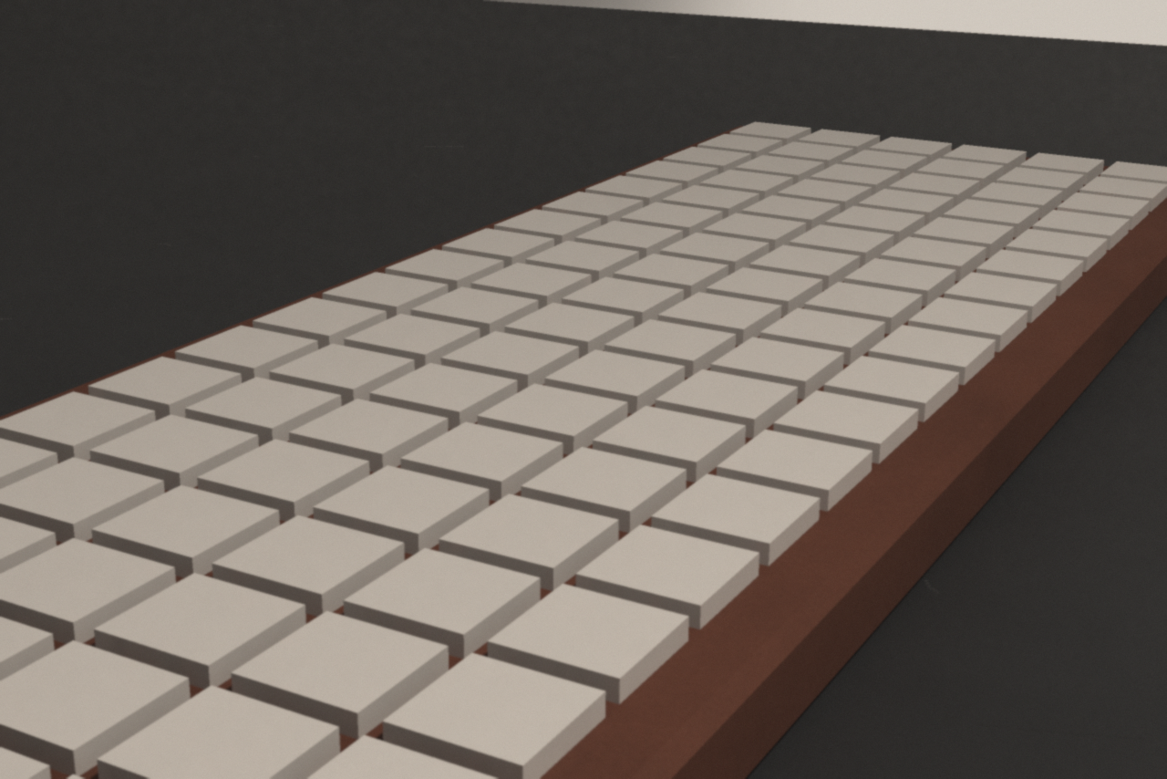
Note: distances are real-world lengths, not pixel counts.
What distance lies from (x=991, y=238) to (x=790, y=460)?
0.131 meters

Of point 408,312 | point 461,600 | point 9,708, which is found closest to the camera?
point 9,708

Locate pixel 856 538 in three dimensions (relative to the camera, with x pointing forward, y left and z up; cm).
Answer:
(21.6, -3.4, -1.9)

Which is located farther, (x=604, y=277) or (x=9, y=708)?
(x=604, y=277)

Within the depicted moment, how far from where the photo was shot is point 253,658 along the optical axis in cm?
18.4

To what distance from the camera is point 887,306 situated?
0.300 m

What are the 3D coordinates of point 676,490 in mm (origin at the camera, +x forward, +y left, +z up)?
(227, -12, -13)

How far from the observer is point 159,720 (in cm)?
16.8

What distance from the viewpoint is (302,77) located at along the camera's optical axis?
2.041 feet

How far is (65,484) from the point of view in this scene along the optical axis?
0.223 m

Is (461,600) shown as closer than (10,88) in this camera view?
Yes

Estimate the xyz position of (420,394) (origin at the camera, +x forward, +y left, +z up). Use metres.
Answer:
(0.256, 0.024, -0.001)

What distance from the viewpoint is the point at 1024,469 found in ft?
0.903

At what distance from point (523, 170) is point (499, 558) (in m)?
0.287

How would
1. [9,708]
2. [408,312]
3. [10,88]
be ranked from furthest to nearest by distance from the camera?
[10,88] → [408,312] → [9,708]

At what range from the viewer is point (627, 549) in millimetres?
205

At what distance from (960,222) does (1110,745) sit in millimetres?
178

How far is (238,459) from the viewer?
0.759 feet

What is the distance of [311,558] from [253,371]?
0.071 metres

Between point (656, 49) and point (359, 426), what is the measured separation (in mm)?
473

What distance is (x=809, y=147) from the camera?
1.404 feet

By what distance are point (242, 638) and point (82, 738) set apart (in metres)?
0.023
